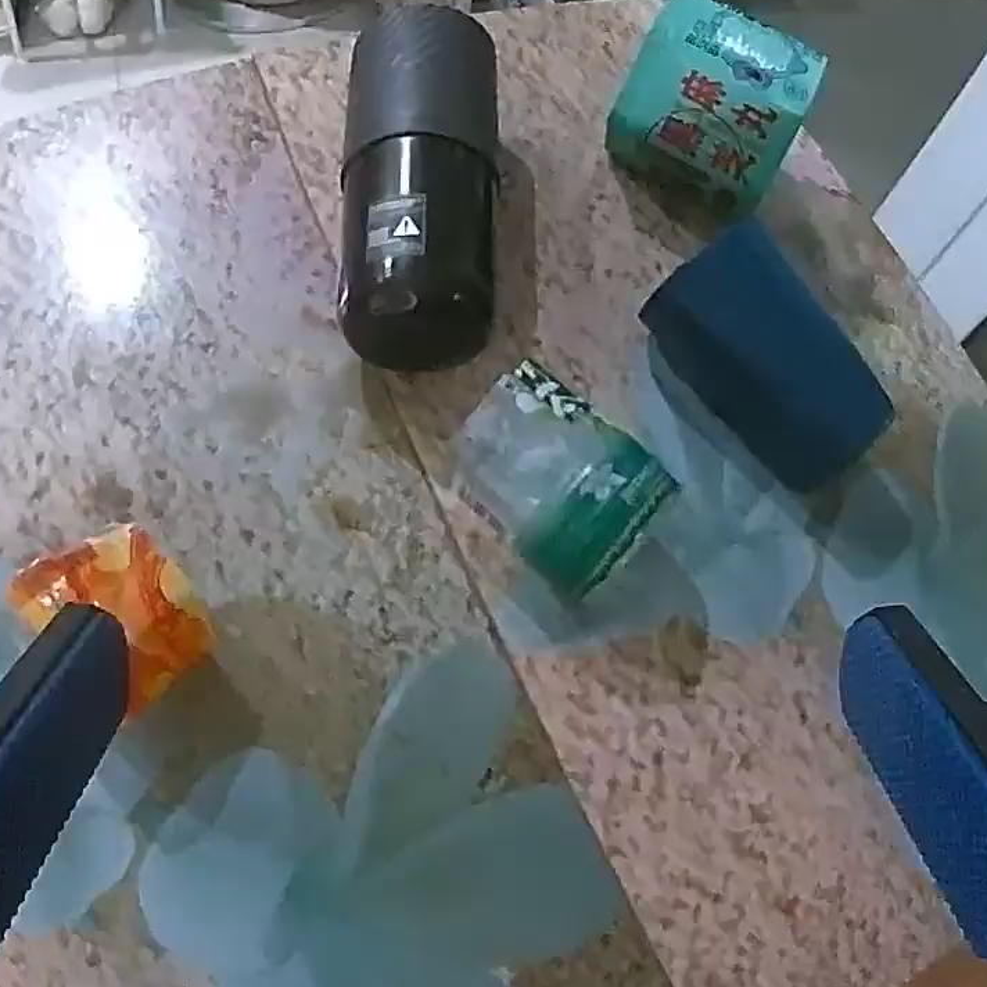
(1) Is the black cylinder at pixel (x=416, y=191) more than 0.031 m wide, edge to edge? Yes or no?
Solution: Yes.
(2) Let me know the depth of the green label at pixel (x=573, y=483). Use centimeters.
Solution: 30.7 cm.
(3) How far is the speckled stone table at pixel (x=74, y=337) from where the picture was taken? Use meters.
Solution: 0.366 m.
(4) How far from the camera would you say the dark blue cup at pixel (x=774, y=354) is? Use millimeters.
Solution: 359 mm.
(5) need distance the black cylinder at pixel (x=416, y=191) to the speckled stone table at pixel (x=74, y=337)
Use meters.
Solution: 0.176 m.
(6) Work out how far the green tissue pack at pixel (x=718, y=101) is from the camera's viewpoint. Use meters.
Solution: 0.403 m.
